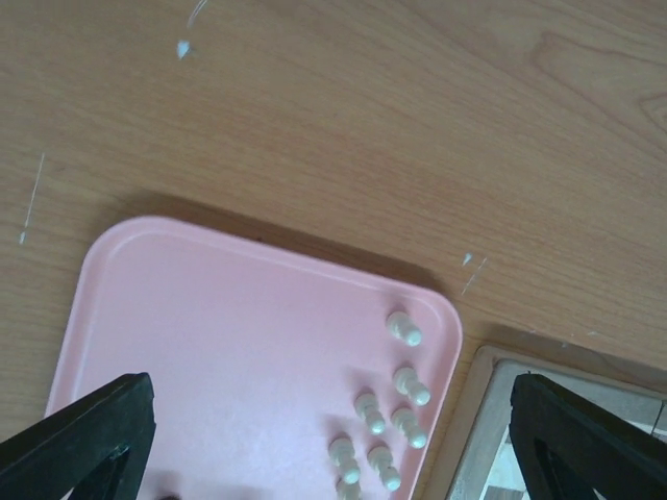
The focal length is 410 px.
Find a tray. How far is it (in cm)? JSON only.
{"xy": [207, 333], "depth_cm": 23.0}
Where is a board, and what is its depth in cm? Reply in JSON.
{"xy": [489, 417], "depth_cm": 25.6}
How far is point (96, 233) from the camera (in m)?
0.212
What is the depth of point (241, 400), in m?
0.240
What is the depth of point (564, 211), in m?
0.276
